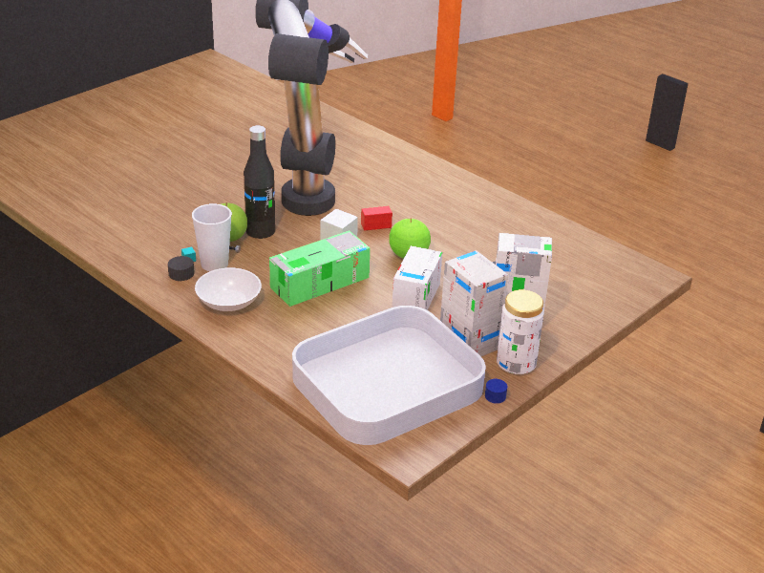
> The cap seen at (496, 391) closer than 3.2 metres to the lens?
A: Yes
B: No
A
> What's the straight distance from the cup seen at (212, 235) over to the cap seen at (496, 391)?
A: 0.19 metres
B: 0.62 metres
C: 0.35 metres
D: 0.11 metres
B
> Camera distance of the cup seen at (212, 235)?
A: 12.62 metres
B: 3.86 metres
C: 2.14 metres
D: 6.98 metres
C
> The block seen at (376, 218): less than 0.96 metres from camera?
A: Yes
B: No
B
> What depth does the camera see the box seen at (474, 301) at?
A: 1.92 metres
B: 3.09 metres
A
